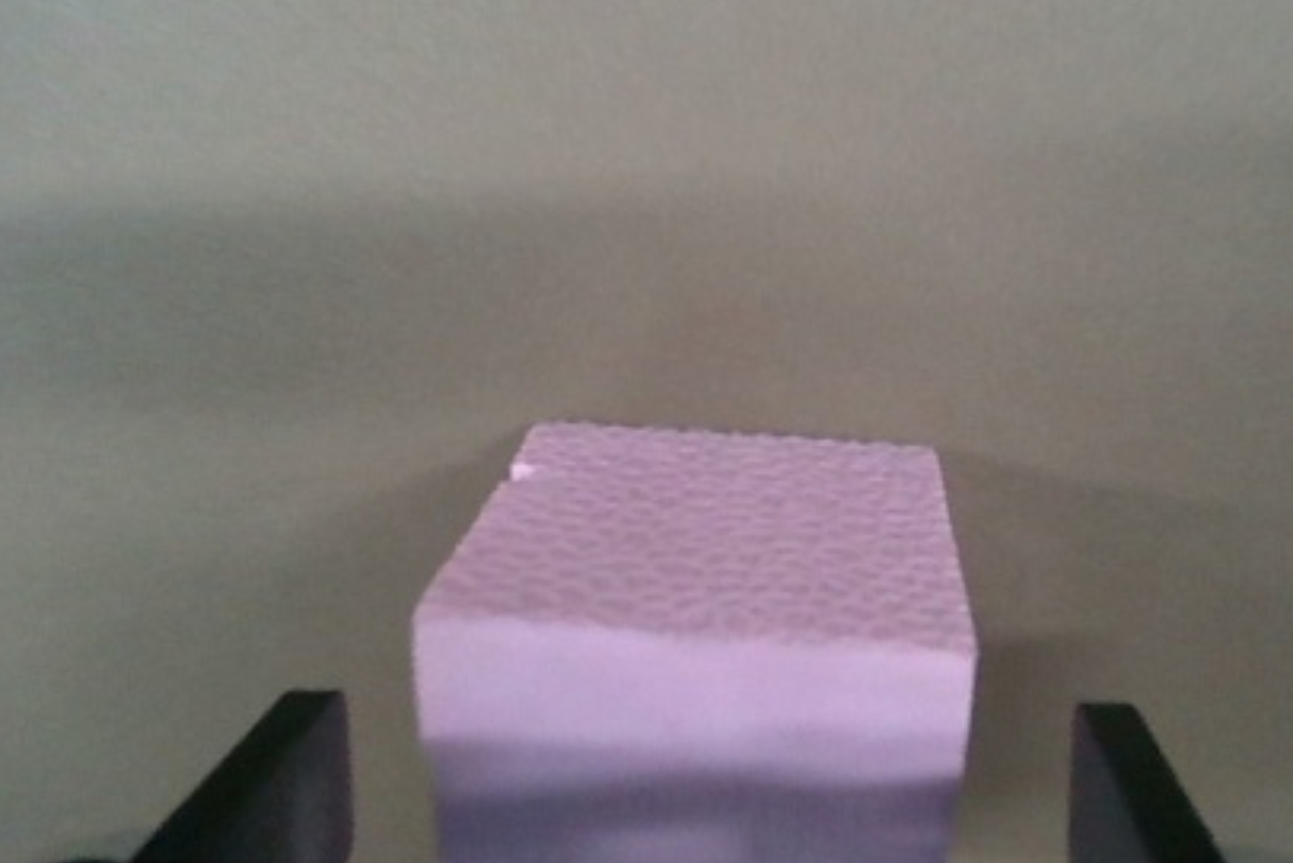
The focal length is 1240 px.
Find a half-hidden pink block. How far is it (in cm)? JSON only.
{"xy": [699, 654], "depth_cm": 12.2}
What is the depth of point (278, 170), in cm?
17.3
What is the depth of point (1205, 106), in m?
0.167
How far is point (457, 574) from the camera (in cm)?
13.2
